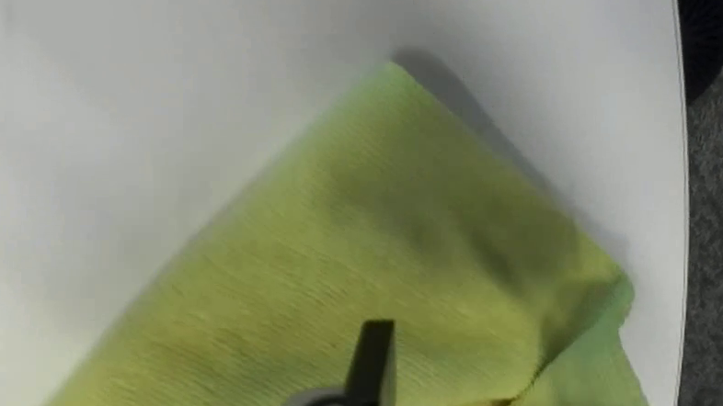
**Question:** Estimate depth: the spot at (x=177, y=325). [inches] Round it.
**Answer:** 8 in

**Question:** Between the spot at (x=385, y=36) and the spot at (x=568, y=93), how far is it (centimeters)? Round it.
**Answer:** 6 cm

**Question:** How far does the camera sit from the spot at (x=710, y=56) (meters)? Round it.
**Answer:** 0.97 m

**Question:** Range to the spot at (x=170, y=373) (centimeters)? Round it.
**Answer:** 20 cm

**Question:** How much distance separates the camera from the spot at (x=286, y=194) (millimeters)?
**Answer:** 194 mm

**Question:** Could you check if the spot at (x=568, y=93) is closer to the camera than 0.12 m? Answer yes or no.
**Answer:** no

